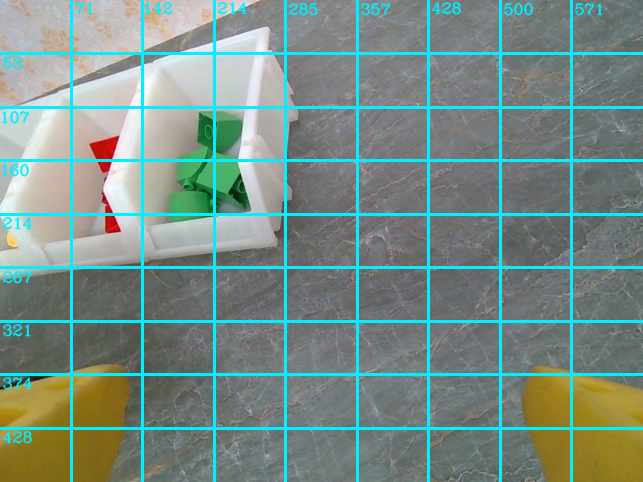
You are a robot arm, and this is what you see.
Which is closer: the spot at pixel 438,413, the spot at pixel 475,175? spot at pixel 438,413
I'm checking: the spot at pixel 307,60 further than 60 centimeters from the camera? no
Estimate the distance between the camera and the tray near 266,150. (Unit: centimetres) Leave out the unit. 29.3
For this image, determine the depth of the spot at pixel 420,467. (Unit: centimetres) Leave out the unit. 22.7
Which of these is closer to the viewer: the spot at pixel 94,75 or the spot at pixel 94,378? spot at pixel 94,378
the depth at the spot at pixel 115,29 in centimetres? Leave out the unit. 53.7
